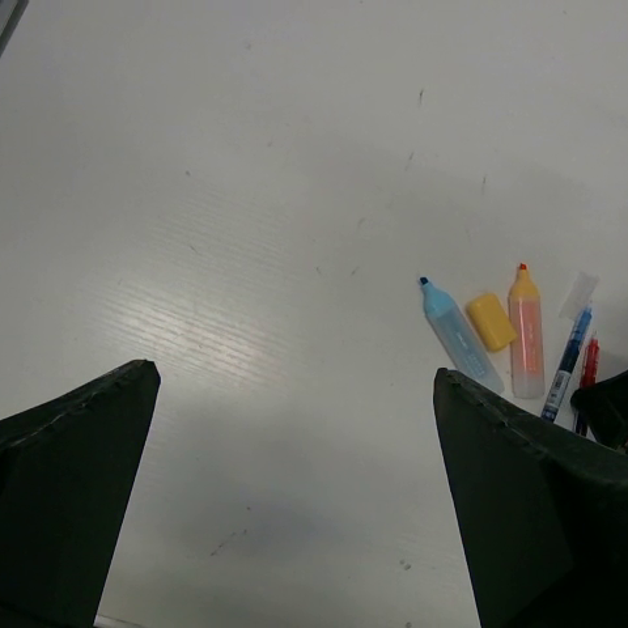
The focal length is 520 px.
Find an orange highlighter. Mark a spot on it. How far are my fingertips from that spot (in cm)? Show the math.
Where the fingertips would meet: at (291, 376), depth: about 14.9 cm
Orange highlighter: at (523, 300), depth: about 39.1 cm
Forward = object depth - fingertip depth = 39.1 - 14.9 = 24.2 cm
Right of the fingertips: about 16.7 cm
Down from the fingertips: about -3.1 cm
Straight-line distance = sqrt(forward^2 + right^2 + down^2) = sqrt(24.2^2 + 16.7^2 + (-3.1)^2) = 29.6 cm
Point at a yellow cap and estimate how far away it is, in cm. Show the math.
Position in the image: (486, 310)
Edge pixels: (478, 297), (504, 346)
Size in the image = sqrt((504 - 478)^2 + (346 - 297)^2) = 55 px
True size: about 4.1 cm
Depth = focal length * true size / size in the image = 520 * 4.1 / 55 = 38.8 cm
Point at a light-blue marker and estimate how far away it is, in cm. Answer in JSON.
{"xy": [448, 321], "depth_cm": 37.8}
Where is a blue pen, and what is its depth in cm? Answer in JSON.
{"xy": [581, 326], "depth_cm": 40.8}
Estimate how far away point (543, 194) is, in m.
0.420
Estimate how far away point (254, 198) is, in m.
0.376
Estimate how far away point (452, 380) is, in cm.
13.1
